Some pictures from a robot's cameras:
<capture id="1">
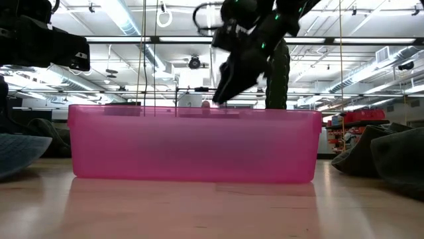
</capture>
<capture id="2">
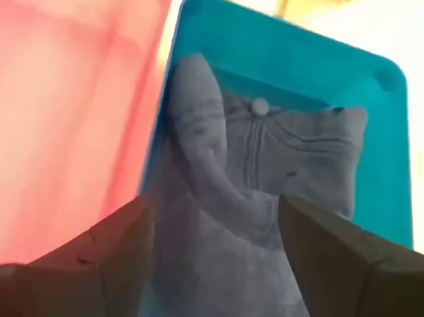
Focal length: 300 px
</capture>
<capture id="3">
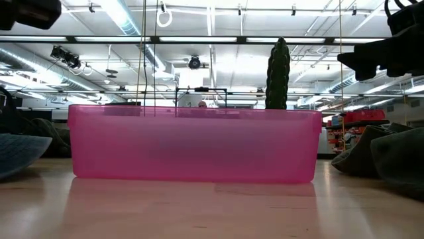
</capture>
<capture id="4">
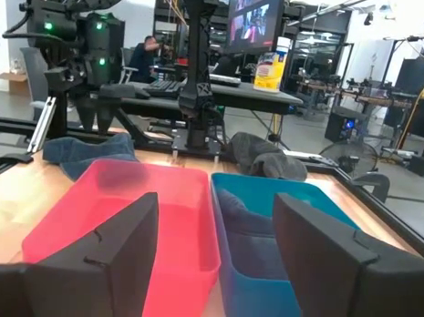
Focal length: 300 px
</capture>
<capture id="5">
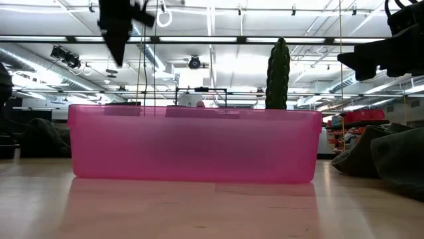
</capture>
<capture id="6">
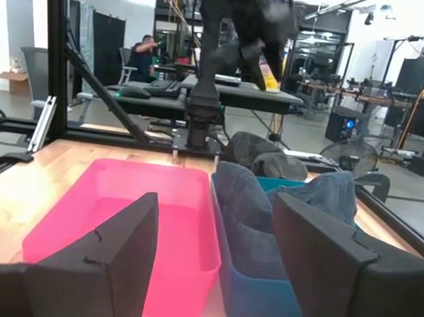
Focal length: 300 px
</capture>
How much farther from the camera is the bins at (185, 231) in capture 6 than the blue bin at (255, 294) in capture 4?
17.8 cm

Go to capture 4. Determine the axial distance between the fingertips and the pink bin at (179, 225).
~29.3 cm

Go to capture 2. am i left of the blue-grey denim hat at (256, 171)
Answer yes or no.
Yes

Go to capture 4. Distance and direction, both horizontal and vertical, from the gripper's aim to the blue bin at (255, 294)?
4.8 cm to the right / 15.9 cm down

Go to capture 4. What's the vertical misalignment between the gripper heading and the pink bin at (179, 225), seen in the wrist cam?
20.9 cm down

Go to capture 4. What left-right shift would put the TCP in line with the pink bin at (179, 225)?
2.9 cm to the left

